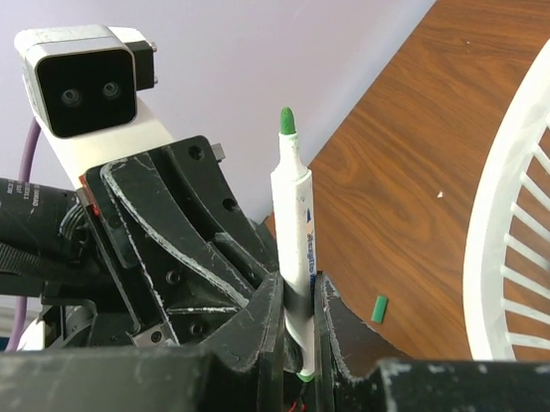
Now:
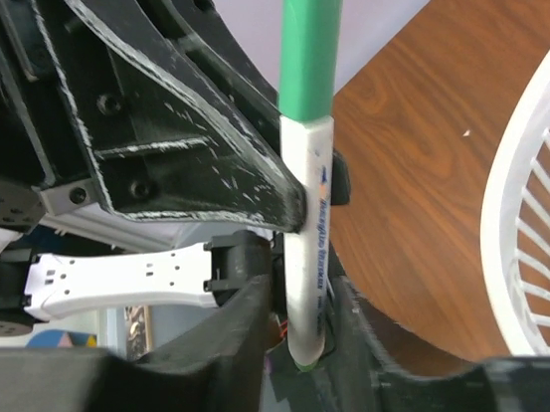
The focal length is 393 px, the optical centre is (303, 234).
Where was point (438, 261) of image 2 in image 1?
[434, 330]
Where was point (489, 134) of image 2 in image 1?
[463, 194]
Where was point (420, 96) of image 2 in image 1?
[389, 161]
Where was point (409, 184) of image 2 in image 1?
[392, 252]
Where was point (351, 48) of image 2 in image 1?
[316, 121]
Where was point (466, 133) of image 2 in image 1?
[440, 195]
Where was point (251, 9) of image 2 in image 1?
[212, 103]
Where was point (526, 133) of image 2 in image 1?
[493, 213]
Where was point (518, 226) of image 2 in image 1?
[505, 307]
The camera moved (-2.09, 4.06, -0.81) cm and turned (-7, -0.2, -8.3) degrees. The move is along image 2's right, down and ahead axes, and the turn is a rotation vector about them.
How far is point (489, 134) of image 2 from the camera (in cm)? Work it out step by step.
Same point in image 1: (463, 194)
Lens distortion: small
With the camera's turn undone = (463, 194) rotated by (7, 0.2, 8.3) degrees = (475, 169)
Parallax in y = 169 - 134 = 35 px
Pixels from centre = 169 - 234 = -65 px
Depth = (focal length * move down - pixels from centre * move ahead) / parallax = (393 * 4.06 - (-65) * (-0.81)) / 35 = (1595.58 - 52.65) / 35 = 1542.93 / 35 = 44.1 cm
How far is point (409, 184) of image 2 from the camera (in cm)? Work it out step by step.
Same point in image 1: (392, 252)
Lens distortion: small
With the camera's turn undone = (392, 252) rotated by (7, 0.2, 8.3) degrees = (393, 217)
Parallax in y = 217 - 184 = 33 px
Pixels from centre = 217 - 234 = -17 px
Depth = (focal length * move down - pixels from centre * move ahead) / parallax = (393 * 4.06 - (-17) * (-0.81)) / 33 = (1595.58 - 13.77) / 33 = 1581.81 / 33 = 47.9 cm
